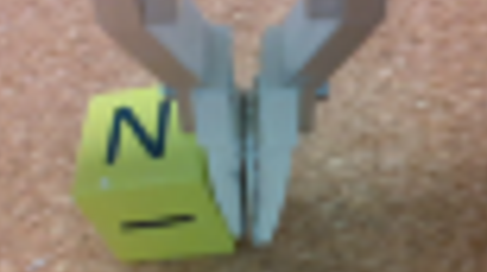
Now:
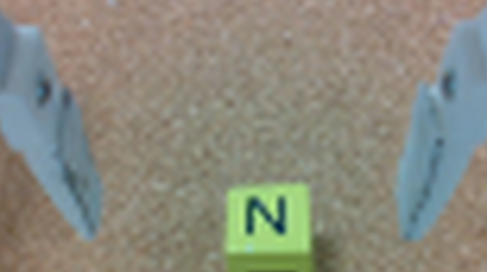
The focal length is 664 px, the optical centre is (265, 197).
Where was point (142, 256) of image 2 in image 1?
out of view
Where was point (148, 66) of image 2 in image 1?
out of view
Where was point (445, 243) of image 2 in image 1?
[309, 160]
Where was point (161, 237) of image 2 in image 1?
out of view
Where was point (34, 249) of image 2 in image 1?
out of view
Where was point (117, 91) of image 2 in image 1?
out of view
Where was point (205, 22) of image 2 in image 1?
out of view
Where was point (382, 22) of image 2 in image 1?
out of view
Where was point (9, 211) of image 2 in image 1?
out of view
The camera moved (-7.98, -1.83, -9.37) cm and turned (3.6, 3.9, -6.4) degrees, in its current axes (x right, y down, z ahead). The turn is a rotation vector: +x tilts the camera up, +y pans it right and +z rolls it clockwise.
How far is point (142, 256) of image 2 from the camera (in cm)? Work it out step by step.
Match in image 1: out of view, so can't triangulate
Depth by eye ≈ 30.2 cm
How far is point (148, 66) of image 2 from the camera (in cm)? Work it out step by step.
Match in image 1: out of view, so can't triangulate
Depth by eye ≈ 39.2 cm
